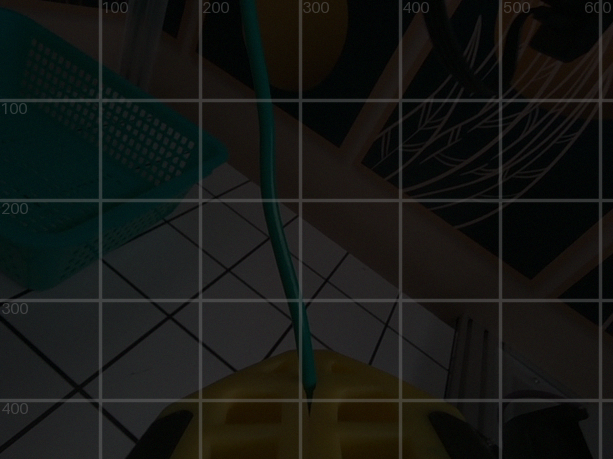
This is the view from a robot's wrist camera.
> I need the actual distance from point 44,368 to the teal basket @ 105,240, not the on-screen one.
11.5 cm.
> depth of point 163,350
34.6 cm.
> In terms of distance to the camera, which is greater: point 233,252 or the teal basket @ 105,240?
Point 233,252.
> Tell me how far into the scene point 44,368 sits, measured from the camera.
29.2 cm.
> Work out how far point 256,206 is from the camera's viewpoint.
58.4 cm.
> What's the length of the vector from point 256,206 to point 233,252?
12.0 cm.
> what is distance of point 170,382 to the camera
32.7 cm.
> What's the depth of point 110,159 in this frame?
49.2 cm.
